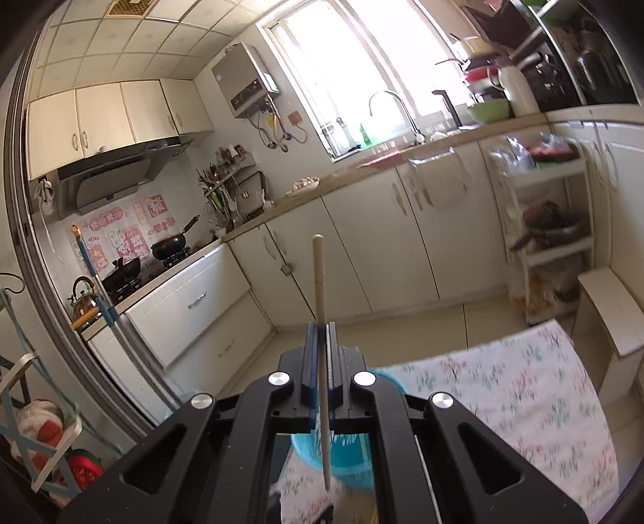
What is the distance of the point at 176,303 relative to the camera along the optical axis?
108.8 centimetres

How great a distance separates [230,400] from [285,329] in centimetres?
164.8

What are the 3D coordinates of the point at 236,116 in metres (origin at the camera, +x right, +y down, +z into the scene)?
(-0.604, -1.092, 1.419)

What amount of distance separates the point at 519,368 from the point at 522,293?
2.166 ft

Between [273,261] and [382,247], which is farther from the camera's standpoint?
[273,261]

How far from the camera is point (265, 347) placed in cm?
159.3

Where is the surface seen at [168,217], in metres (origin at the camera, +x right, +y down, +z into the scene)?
(-1.238, -0.441, 1.677)

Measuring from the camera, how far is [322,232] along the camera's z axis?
1197 millimetres

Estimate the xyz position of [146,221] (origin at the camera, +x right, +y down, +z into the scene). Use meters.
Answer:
(-1.333, -0.381, 1.510)

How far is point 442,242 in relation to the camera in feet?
3.223

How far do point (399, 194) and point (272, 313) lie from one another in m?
1.118

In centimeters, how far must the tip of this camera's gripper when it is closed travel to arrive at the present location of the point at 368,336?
119.7

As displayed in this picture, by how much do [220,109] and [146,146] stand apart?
75.3cm

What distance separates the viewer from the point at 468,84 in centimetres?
80.1

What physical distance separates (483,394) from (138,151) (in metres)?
1.844

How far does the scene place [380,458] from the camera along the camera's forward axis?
0.159 feet

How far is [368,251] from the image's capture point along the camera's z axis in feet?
3.777

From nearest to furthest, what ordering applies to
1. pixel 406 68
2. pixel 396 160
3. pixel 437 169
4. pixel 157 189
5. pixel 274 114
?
1. pixel 437 169
2. pixel 396 160
3. pixel 406 68
4. pixel 274 114
5. pixel 157 189

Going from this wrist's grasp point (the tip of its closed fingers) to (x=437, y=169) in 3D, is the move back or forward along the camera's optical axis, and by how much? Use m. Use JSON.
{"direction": "forward", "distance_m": 0.617}

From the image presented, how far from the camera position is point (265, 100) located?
4.493 ft

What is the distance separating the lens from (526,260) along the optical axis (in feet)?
2.097

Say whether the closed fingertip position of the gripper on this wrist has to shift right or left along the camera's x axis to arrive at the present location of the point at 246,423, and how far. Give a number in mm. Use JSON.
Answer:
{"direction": "left", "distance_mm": 22}

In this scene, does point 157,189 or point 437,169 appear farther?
point 157,189

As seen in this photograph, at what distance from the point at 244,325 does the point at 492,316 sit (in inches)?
54.78

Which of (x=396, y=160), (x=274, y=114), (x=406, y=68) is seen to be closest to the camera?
(x=396, y=160)

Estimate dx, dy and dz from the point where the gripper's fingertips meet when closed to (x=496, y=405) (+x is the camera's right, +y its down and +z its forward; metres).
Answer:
(0.262, 0.164, 0.135)

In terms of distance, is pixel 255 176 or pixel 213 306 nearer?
pixel 213 306
